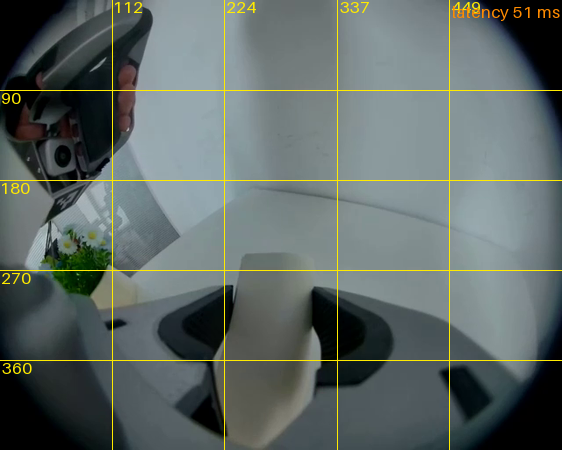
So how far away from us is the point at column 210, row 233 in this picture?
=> 0.25m
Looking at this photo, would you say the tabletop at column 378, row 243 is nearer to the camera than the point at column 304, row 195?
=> Yep
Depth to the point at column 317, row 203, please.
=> 0.26m
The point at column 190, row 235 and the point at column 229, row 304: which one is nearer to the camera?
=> The point at column 229, row 304
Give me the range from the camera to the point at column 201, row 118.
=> 0.34m
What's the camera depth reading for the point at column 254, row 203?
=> 0.31m
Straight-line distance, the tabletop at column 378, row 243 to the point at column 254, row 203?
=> 0.26m
